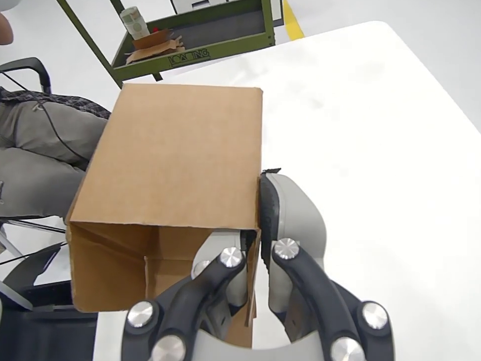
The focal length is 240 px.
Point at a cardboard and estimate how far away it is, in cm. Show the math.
Position in the image: (173, 172)
Opposite edges: (71, 208), (258, 217)
Size in pixels = √((258 - 71)² + (217 - 208)²) = 187 px
Physical size ≈ 7.9 cm
Depth = focal length · physical size / size in pixels = 240 · 7.9 / 187 = 10.1 cm
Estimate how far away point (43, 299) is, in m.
0.643
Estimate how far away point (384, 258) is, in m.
0.285
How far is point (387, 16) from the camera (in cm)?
148.0
